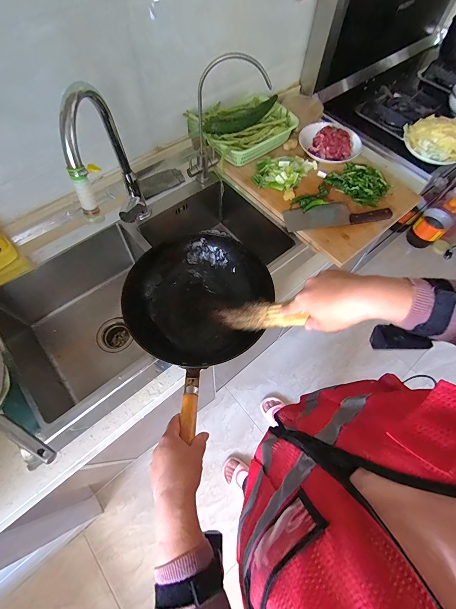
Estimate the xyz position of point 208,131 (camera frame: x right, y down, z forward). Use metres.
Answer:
(-0.056, -0.504, 0.819)

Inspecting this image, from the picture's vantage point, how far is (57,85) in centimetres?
60.1

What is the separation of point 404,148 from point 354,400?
934 mm

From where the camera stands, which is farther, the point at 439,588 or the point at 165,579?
the point at 165,579

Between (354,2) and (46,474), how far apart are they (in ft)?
6.947

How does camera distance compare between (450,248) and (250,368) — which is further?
(450,248)

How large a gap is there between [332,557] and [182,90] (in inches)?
38.43

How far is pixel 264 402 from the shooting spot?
129.9 cm

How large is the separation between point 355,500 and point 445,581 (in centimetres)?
8.1

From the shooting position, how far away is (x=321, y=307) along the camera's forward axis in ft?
1.180

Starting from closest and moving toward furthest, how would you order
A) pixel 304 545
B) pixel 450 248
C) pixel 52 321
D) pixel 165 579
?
pixel 304 545 < pixel 165 579 < pixel 52 321 < pixel 450 248

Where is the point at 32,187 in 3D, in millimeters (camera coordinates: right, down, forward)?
(-490, -293, 702)

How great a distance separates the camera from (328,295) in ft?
1.173

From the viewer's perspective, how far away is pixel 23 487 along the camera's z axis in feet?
1.714

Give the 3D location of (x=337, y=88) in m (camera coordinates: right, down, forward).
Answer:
(0.528, -1.038, 1.348)

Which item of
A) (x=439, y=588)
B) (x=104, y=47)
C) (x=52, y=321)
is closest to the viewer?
(x=439, y=588)

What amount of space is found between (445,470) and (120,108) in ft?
2.960

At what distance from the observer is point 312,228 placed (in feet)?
2.579

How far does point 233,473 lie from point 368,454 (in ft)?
3.432

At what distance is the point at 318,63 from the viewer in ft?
3.119

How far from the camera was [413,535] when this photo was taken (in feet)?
0.630

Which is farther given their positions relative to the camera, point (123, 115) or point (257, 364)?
point (257, 364)

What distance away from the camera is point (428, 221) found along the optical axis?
161.8cm
